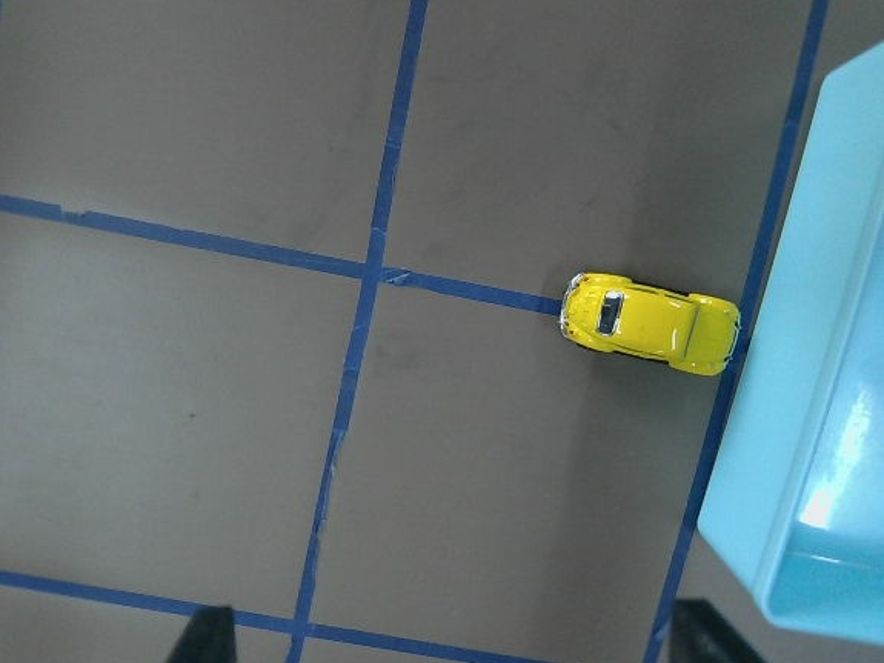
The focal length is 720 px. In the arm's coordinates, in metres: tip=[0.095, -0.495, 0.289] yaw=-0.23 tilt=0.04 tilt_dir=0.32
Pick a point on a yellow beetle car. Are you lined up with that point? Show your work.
Yellow beetle car: at (609, 314)
Spot straight below the gripper: (398, 411)
Gap right in the picture ~ 0.124 m
Gap up in the picture ~ 0.060 m
Picture right, in the arm's axes = (cos(yaw), sin(yaw)) = (cos(-0.23), sin(-0.23)) = (0.974, -0.228)
Picture up, in the arm's axes = (-sin(yaw), cos(yaw)) = (0.228, 0.974)
Move = gap right * picture right + gap up * picture up = 0.124 * (0.974, -0.228) + 0.060 * (0.228, 0.974) = (0.134, 0.030) m
Target = tip + move = (0.095, -0.495) + (0.134, 0.030) = (0.229, -0.465) m
Distance to move = sqrt(0.134**2 + 0.030**2) = 0.137 m
Lined up (within 0.02 m)? 0.137 >= 0.02, so no
